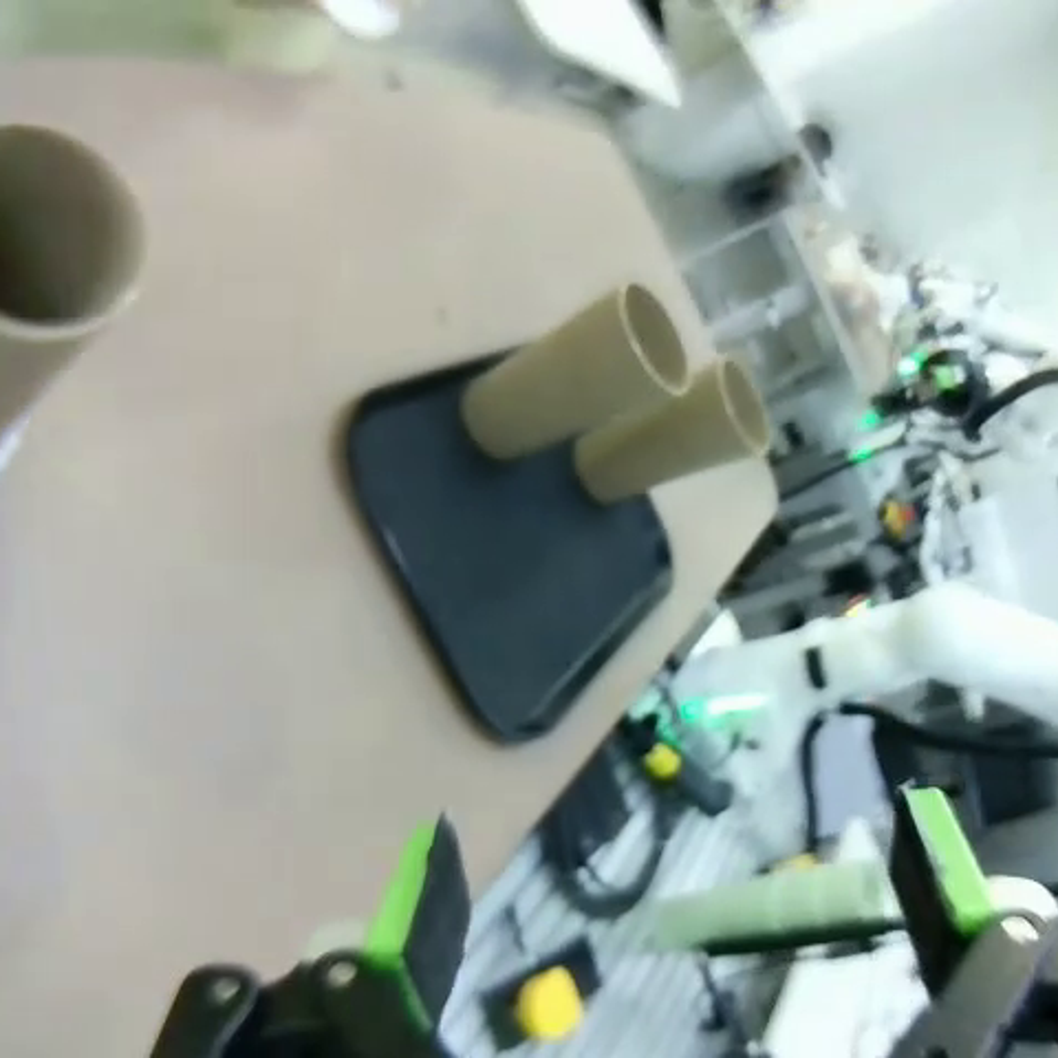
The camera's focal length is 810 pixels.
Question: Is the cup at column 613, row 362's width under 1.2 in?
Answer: no

